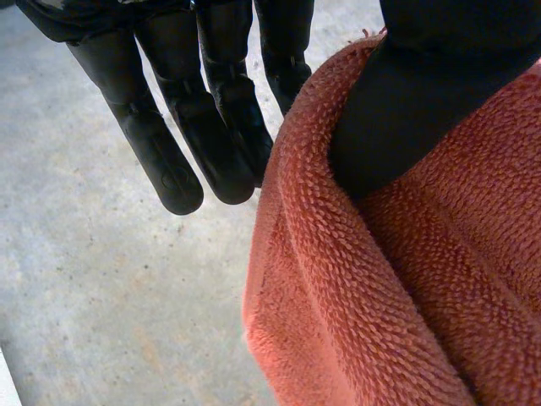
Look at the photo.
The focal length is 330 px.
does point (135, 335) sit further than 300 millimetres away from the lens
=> yep
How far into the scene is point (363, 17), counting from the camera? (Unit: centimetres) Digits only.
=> 102.9
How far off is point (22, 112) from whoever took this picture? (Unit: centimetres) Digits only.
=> 84.5
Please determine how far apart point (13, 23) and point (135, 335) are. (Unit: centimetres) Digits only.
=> 98.4
